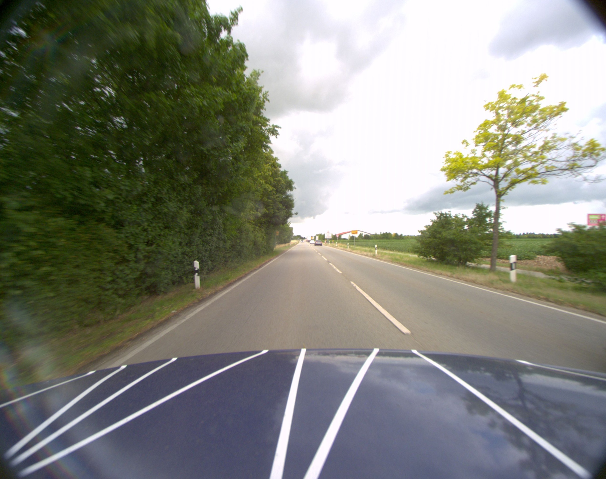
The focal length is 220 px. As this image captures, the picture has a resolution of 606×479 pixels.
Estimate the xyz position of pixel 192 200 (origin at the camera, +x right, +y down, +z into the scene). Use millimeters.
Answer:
(-3532, -1224, 6867)

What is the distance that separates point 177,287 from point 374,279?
7.61m

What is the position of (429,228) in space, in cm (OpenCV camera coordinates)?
(659, -55, 1119)

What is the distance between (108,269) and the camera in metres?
4.59

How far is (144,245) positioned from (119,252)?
690 mm

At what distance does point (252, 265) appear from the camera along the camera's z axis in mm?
13857

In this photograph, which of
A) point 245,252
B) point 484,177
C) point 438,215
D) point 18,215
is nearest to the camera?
point 18,215

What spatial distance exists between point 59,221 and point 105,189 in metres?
0.91

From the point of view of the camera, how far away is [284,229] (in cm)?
3993

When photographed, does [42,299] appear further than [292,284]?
No

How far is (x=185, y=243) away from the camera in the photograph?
7233 mm

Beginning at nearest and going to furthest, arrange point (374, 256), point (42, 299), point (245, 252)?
point (42, 299) → point (245, 252) → point (374, 256)

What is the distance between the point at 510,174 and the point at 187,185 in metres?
11.8

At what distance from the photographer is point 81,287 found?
13.2 feet

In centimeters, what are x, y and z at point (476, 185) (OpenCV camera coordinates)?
(738, -230, 917)

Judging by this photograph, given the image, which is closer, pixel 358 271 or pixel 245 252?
pixel 358 271

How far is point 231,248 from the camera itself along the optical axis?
1181 cm

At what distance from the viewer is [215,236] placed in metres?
8.70

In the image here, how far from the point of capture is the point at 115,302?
199 inches

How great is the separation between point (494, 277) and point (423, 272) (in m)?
2.58

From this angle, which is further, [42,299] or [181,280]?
[181,280]

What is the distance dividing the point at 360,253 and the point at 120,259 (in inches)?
812

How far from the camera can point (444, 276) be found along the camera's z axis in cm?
900
